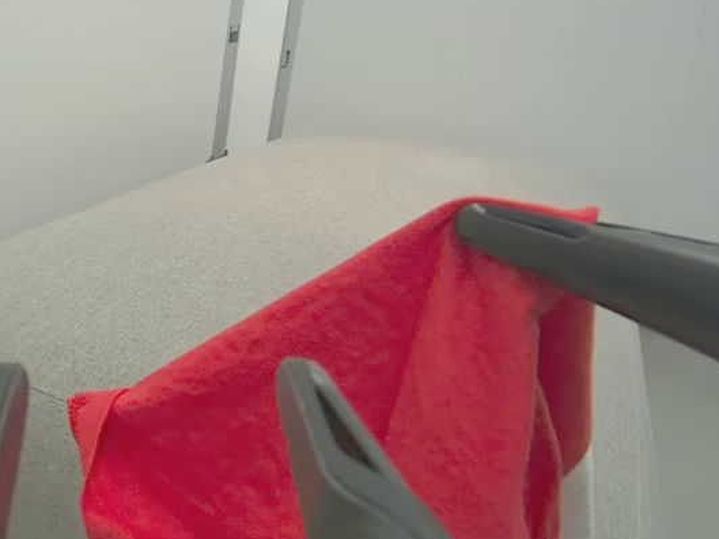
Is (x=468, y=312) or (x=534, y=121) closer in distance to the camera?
(x=468, y=312)

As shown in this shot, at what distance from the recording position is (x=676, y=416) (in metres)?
1.25

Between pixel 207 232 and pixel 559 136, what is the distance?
3.192 ft

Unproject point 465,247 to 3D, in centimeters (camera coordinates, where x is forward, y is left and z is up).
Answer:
(18.9, -2.6, 0.5)

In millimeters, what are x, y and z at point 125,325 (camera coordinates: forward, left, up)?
(421, 152, -36)

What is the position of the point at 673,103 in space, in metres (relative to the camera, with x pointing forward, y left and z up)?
(1.341, -0.521, 0.280)

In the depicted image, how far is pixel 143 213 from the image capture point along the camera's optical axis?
61.7cm

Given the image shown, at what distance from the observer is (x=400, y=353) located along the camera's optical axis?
0.614ft

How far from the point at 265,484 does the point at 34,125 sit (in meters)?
0.92

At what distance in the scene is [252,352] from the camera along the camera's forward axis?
190 mm

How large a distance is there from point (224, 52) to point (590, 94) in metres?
0.74

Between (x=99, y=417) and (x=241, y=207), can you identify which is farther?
(x=241, y=207)

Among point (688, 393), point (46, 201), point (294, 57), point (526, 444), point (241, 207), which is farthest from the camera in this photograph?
point (294, 57)

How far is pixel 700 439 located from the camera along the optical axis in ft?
3.95

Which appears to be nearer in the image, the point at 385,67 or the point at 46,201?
the point at 46,201

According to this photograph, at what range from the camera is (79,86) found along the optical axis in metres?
1.03

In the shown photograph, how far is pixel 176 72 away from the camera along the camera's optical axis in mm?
1326

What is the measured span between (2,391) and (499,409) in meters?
0.12

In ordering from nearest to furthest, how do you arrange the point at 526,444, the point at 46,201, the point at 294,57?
the point at 526,444 → the point at 46,201 → the point at 294,57

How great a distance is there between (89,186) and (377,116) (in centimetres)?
63.8

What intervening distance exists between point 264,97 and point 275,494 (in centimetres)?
143.6

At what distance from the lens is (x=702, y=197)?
1379mm

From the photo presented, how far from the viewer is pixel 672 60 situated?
132.0cm
